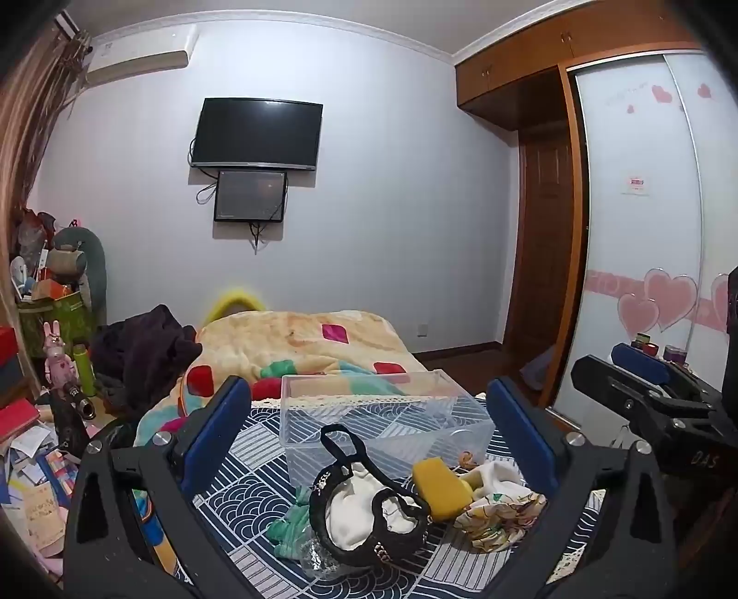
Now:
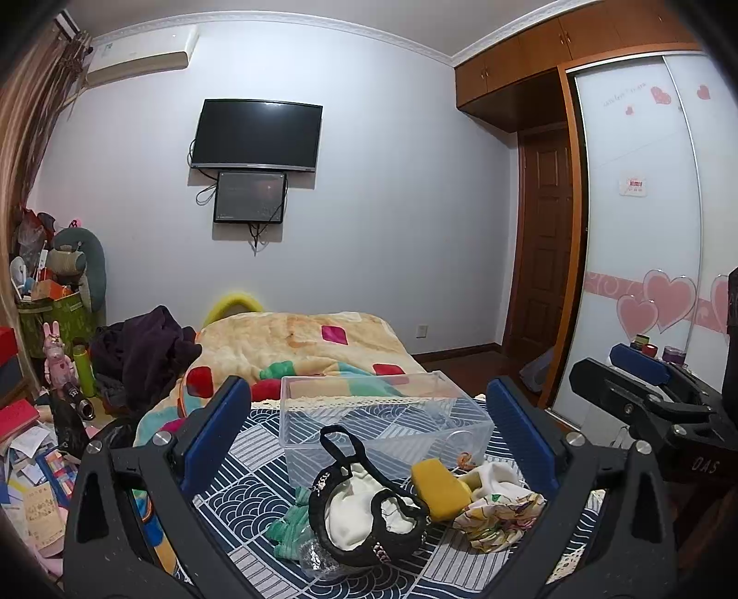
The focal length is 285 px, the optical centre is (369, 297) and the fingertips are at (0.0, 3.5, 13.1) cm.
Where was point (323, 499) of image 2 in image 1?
[323, 499]
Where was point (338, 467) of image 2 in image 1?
[339, 466]
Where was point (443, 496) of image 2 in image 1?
[444, 495]
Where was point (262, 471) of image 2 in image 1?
[262, 470]
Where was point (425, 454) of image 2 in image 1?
[426, 453]
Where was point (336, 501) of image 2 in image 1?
[337, 500]
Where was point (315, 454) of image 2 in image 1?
[315, 453]
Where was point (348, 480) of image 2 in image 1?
[349, 480]
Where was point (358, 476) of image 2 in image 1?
[358, 475]
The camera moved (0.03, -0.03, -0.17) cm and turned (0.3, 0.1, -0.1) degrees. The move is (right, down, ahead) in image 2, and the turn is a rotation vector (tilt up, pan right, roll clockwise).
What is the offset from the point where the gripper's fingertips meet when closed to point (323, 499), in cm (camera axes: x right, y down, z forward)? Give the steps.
Match in image 1: (323, 499)
Lens distortion: too large to triangulate
Depth by eye ≈ 19.5 cm
Right of the camera ≈ -4.0 cm
Down from the camera ≈ 17.2 cm
From the fingertips = (right, down, depth) - fingertips = (-4.0, 17.2, 19.5) - (0.0, 3.5, 13.1) = (-4.0, 13.7, 6.4) cm
Is that point where the fingertips would close? no
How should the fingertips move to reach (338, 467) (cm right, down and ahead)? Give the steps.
Match in image 1: (339, 466)
Lens distortion: too large to triangulate
Depth by eye ≈ 23.4 cm
Right of the camera ≈ -2.9 cm
Down from the camera ≈ 16.1 cm
From the fingertips = (right, down, depth) - fingertips = (-2.9, 16.1, 23.4) - (0.0, 3.5, 13.1) = (-2.9, 12.6, 10.3) cm
Is that point where the fingertips would close? no
